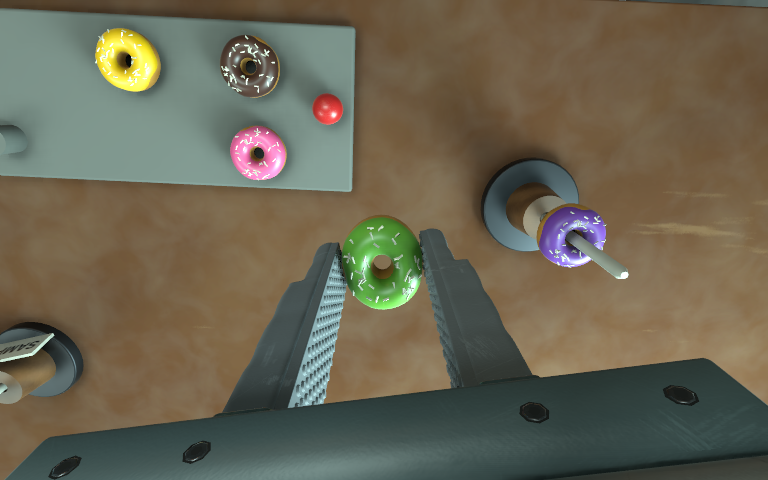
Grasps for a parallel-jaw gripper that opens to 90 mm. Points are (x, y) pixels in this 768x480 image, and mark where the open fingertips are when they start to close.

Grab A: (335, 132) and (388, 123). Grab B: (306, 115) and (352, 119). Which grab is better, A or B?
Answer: B

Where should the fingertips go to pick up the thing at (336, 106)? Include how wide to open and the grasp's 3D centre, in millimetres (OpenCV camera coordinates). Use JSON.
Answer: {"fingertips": [[324, 80], [333, 135]], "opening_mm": 45, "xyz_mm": [-47, -113, 346]}

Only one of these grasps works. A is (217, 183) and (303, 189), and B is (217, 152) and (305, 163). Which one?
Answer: B

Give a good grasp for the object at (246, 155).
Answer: [[243, 114], [278, 187]]

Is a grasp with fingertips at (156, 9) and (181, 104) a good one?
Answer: No

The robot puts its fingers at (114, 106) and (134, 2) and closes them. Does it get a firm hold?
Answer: Yes

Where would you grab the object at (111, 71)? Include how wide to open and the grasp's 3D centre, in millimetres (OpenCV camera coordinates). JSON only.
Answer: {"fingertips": [[132, 16], [136, 103]], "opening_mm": 67, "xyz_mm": [-208, -149, 335]}

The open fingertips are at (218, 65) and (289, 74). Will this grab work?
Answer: Yes

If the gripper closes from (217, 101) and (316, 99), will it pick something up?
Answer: No

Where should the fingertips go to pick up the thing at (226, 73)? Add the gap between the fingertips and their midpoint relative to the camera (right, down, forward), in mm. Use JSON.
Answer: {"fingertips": [[248, 109], [259, 22]], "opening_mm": 68, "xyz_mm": [-109, -145, 336]}

